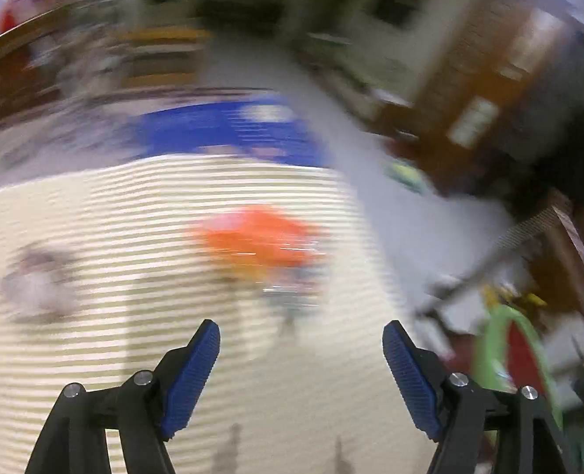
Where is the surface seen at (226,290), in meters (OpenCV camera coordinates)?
(-0.061, 0.049, 0.242)

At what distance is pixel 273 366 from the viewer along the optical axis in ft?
0.699

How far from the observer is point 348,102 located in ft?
8.107

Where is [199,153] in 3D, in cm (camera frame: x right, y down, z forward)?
(-11.9, -10.9, 32.4)

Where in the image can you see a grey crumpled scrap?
(36, 281)

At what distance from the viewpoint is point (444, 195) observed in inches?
83.23

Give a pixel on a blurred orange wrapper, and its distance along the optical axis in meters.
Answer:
(262, 242), 0.226 meters

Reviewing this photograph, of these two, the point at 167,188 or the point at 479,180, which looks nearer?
the point at 167,188

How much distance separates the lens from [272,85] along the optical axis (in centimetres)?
233.6

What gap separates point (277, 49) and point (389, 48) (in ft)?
5.772

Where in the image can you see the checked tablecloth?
(82, 378)

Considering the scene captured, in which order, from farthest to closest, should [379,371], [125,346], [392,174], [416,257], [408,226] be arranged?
[392,174] > [408,226] > [416,257] > [379,371] > [125,346]

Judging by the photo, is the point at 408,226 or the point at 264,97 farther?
the point at 408,226

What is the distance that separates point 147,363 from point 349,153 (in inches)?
79.06

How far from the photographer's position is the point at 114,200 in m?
0.256

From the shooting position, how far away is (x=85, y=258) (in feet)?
0.683

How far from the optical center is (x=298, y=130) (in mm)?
432

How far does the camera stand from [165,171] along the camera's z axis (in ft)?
0.965

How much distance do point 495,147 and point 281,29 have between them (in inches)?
147.09

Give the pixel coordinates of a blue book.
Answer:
(223, 130)

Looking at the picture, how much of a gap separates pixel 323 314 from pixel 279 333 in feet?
0.164
